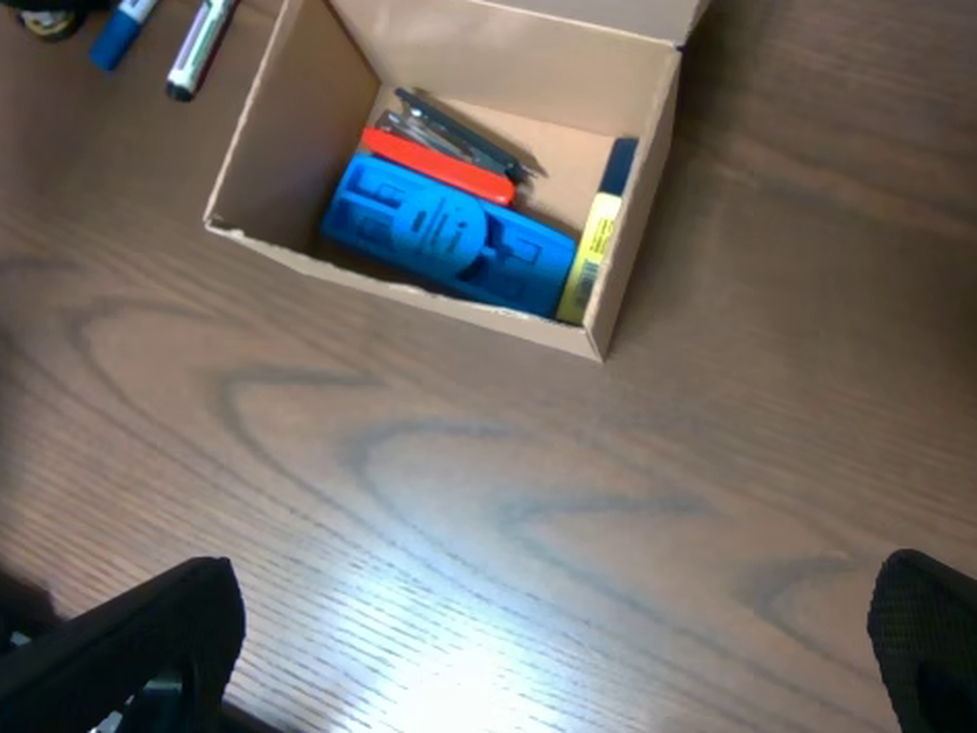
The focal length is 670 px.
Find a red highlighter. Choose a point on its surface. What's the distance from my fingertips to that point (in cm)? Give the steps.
Where the fingertips would meet: at (547, 604), depth: about 9.5 cm
Red highlighter: at (427, 162), depth: about 38.3 cm
Forward = object depth - fingertip depth = 38.3 - 9.5 = 28.8 cm
Right of the fingertips: about -6.9 cm
Down from the fingertips: about -14.6 cm
Straight-line distance = sqrt(forward^2 + right^2 + down^2) = sqrt(28.8^2 + (-6.9)^2 + (-14.6)^2) = 33.0 cm
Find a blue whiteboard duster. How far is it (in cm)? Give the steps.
Pixel: (400, 216)
Edge pixels: (336, 192), (562, 284)
Apparent size = sqrt((562 - 336)^2 + (284 - 192)^2) = 244 px
Real size: about 14.2 cm
Distance = focal length * real size / apparent size = 670 * 14.2 / 244 = 39.0 cm
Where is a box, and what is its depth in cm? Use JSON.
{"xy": [547, 61], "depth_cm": 33.8}
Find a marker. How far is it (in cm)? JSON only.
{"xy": [125, 25], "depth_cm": 43.9}
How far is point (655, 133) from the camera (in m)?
0.296
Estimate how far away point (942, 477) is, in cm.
34.8
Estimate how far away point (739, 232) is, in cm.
38.0
